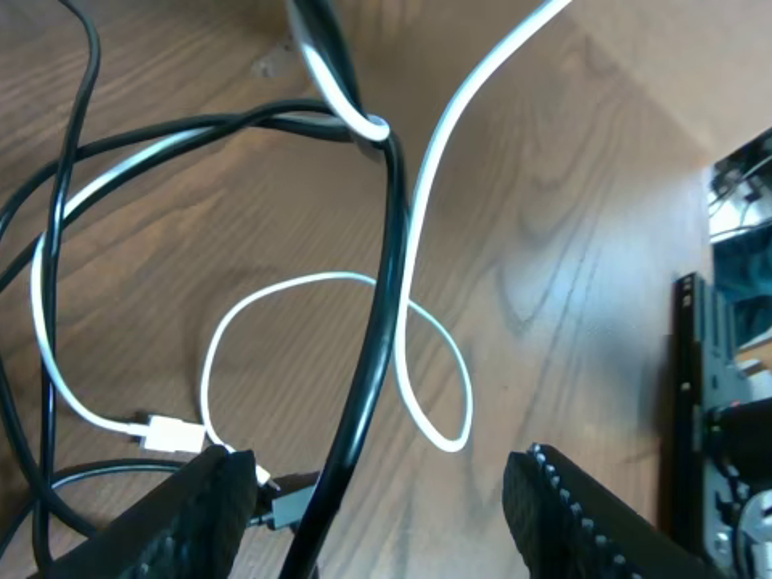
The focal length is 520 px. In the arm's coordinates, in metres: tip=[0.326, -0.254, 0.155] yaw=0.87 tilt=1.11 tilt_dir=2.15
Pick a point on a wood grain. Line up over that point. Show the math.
Wood grain: pixel (563, 240)
Spot straight below the gripper: (181, 555)
Error right in the image ≈ 0.283 m
Error up in the image ≈ 0.277 m
Image right, in the arm's axes = (cos(yaw), sin(yaw)) = (cos(0.87), sin(0.87)) = (0.645, 0.764)
Image up, in the arm's axes = (-sin(yaw), cos(yaw)) = (-0.764, 0.645)
Move = error right × image right + error up × image up = 0.283 × (0.645, 0.764) + 0.277 × (-0.764, 0.645) = (-0.029, 0.395) m
Target = tip + move = (0.326, -0.254) + (-0.029, 0.395) = (0.297, 0.141) m
Length of the move = √((-0.029)² + 0.395²) = 0.396 m
Lined up before the move (within 0.02 m)? 0.396 ≥ 0.02, so no
